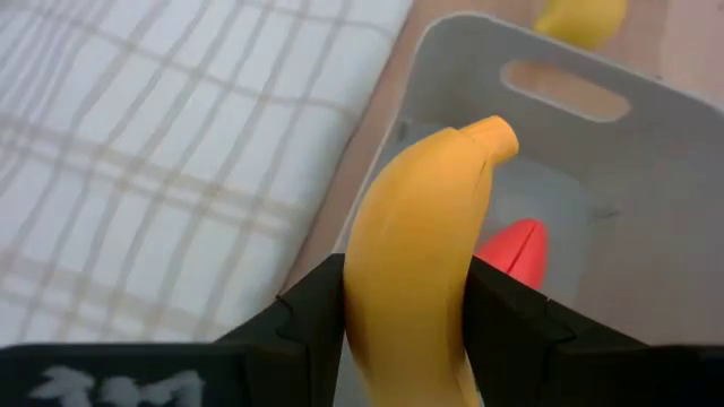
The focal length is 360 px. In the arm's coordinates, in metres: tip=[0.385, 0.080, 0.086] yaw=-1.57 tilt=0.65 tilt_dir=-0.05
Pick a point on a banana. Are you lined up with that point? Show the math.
Banana: pixel (419, 254)
Going straight down, the gripper lands at: (398, 264)
Gap right in the image ~ 0.002 m
Gap up in the image ~ 0.000 m
Image right, in the arm's axes = (cos(yaw), sin(yaw)) = (cos(-1.57), sin(-1.57)) = (0.001, -1.000)
Image up, in the arm's axes = (-sin(yaw), cos(yaw)) = (1.000, 0.001)
Move = gap right * image right + gap up * image up = 0.002 * (0.001, -1.000) + 0.000 * (1.000, 0.001) = (0.000, -0.002) m
Target = tip + move = (0.385, 0.080) + (0.000, -0.002) = (0.385, 0.078) m
Length of the move = sqrt(0.000**2 + (-0.002)**2) = 0.002 m
Lined up (within 0.02 m)? 0.002 < 0.02, so yes
